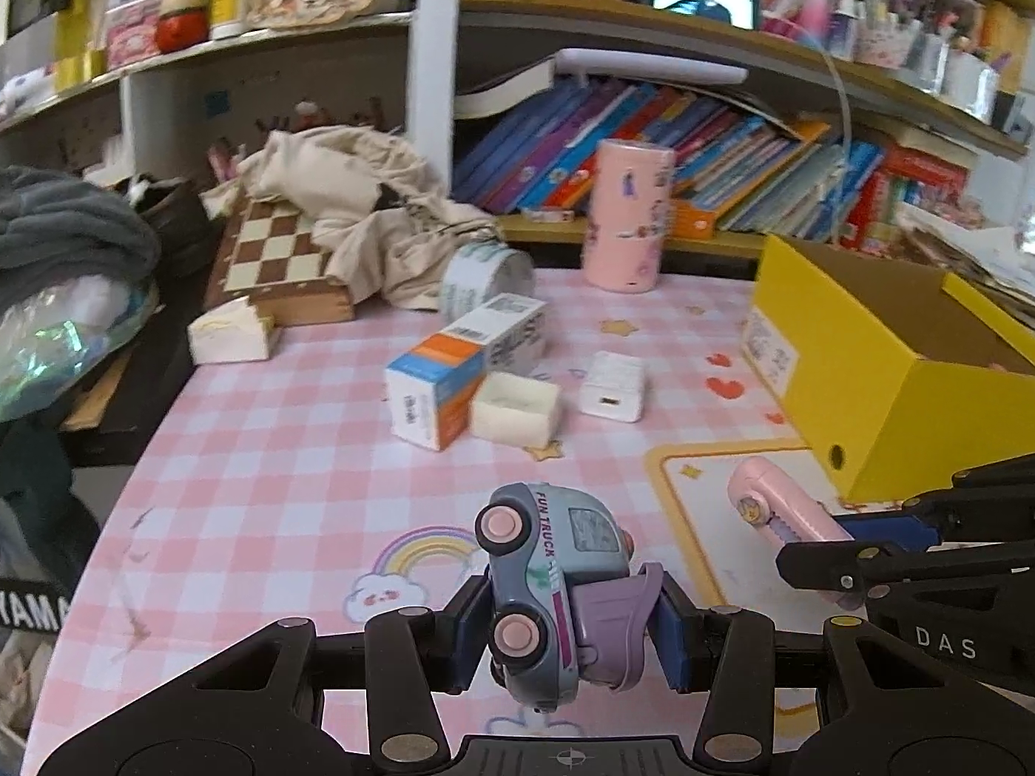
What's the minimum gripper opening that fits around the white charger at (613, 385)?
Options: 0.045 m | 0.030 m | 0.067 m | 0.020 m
0.045 m
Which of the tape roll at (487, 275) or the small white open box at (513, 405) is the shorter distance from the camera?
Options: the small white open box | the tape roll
the small white open box
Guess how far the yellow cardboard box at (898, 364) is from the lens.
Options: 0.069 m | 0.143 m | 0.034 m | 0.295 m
0.295 m
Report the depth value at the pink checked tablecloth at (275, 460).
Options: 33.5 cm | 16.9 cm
33.5 cm
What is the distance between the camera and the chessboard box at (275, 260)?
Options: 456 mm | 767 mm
456 mm
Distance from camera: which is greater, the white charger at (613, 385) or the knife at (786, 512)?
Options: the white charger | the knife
the white charger
